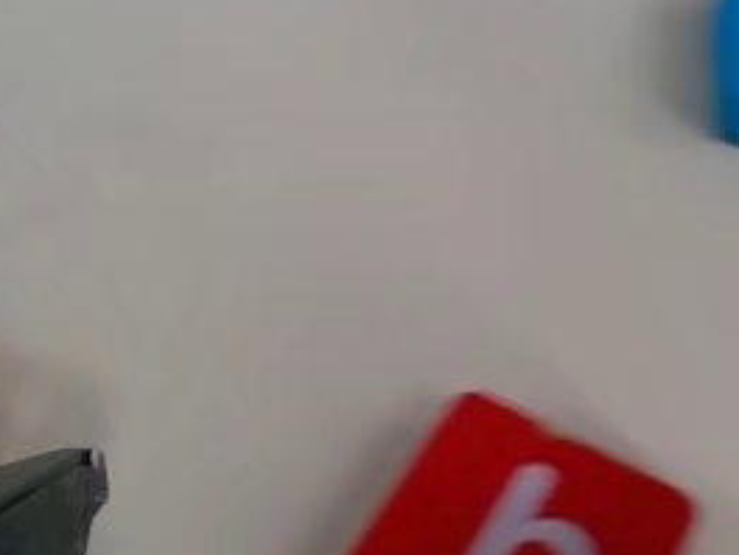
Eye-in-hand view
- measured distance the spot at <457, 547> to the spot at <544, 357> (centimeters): 3.3
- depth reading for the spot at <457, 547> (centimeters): 12.2
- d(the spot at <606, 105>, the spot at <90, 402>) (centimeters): 8.9
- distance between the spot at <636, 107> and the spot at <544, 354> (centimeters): 4.8
